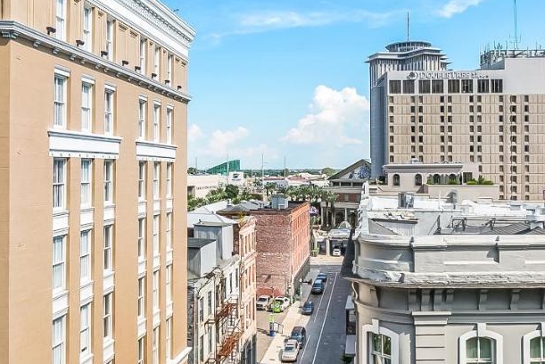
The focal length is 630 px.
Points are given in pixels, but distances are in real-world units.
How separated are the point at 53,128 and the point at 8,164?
3124 mm

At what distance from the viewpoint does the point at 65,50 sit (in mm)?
21569

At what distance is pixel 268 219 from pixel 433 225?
1981 inches

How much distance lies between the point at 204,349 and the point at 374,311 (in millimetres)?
25139

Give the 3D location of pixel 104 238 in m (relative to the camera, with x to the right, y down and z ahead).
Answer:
(-7.00, 2.35, 26.07)

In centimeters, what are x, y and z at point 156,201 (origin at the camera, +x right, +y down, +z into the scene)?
(-600, 97, 3226)

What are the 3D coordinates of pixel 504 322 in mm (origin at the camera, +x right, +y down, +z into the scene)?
(6892, 4165, 18910)

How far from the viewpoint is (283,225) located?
248 ft

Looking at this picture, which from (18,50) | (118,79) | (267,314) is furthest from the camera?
(267,314)

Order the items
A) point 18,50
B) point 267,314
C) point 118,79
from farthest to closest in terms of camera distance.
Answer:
point 267,314 > point 118,79 > point 18,50

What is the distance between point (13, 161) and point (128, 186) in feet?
31.8

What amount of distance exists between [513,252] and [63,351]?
51.3ft

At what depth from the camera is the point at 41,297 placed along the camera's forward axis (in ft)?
67.5

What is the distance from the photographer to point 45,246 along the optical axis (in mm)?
20812

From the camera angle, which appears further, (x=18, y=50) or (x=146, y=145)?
(x=146, y=145)

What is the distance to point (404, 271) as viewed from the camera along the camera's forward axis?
737 inches

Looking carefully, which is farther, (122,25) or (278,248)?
(278,248)

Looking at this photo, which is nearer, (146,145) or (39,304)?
(39,304)

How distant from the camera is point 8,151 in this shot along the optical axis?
18449 millimetres

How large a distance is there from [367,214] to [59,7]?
590 inches

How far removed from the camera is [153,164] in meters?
31.8

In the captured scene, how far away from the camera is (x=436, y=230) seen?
25.1 meters

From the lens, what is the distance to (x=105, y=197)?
26118 millimetres
